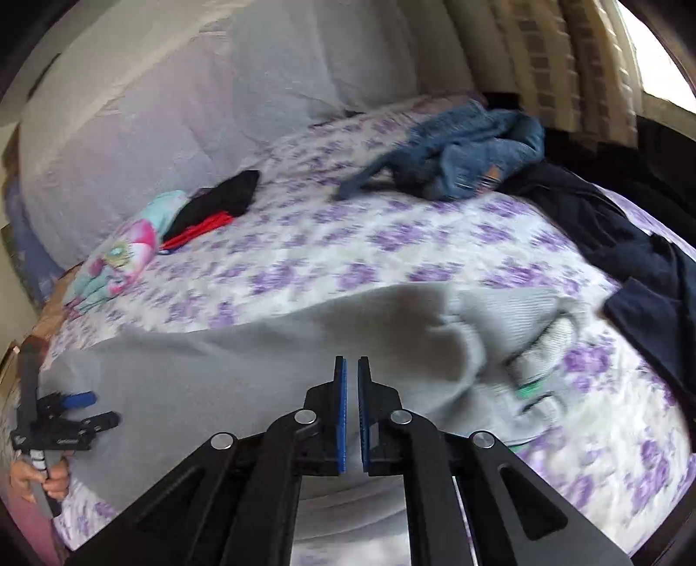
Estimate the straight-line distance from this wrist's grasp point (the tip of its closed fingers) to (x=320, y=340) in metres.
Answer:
0.065

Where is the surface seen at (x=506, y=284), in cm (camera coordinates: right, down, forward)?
(13.8, -1.2, 20.7)

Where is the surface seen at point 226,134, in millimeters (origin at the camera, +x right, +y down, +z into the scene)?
(-385, -507, 661)

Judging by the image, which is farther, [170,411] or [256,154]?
[256,154]

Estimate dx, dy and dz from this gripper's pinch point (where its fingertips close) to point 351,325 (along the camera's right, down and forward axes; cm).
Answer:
(0.0, -1.8, 4.6)

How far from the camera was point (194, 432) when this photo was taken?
0.539ft

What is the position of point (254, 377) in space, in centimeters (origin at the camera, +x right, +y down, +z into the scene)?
(-7.5, 6.3, 19.5)

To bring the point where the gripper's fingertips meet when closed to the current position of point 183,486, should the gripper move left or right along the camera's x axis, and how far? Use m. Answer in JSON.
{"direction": "left", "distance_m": 0.043}

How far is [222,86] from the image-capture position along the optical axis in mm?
557

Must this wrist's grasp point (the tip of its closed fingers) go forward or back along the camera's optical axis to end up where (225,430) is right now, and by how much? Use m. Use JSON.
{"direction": "forward", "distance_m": 0.034}

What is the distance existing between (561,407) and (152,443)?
11.99 inches

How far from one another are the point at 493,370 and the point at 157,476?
0.248 meters

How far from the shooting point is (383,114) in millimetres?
619

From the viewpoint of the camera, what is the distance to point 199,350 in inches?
8.67

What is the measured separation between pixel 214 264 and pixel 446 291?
39.6 centimetres

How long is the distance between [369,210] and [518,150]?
0.264 meters

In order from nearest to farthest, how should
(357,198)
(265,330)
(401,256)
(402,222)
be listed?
(265,330)
(401,256)
(402,222)
(357,198)

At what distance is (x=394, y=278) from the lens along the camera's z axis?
0.256 m

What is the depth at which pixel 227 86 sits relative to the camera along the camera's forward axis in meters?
0.558

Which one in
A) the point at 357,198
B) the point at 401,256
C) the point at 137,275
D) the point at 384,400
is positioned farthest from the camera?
the point at 137,275

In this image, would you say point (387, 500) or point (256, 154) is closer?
point (387, 500)

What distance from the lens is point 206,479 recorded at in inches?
1.89

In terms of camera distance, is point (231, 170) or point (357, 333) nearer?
point (357, 333)

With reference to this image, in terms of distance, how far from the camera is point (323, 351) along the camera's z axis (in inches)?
7.43

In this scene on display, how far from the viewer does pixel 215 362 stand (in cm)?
21.4

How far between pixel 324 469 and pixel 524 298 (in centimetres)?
12.9

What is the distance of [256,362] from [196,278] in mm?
276
